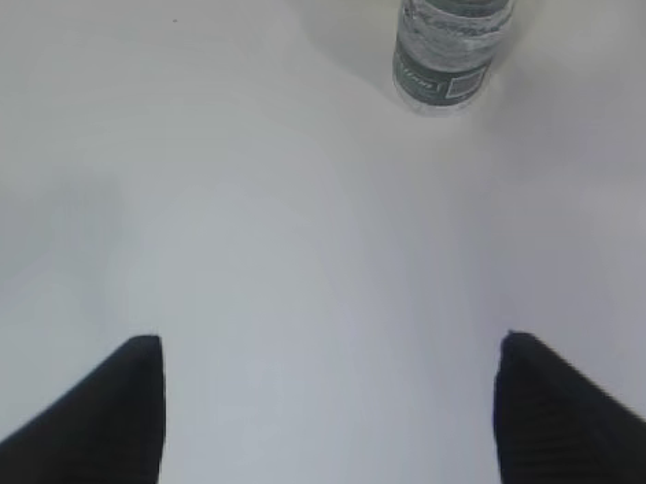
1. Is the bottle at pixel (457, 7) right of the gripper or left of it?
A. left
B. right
B. right
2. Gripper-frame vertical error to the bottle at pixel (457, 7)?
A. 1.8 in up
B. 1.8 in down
A. 1.8 in up
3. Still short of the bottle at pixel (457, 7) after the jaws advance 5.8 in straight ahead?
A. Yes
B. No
A. Yes
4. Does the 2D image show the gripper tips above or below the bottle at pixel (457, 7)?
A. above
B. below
B. below
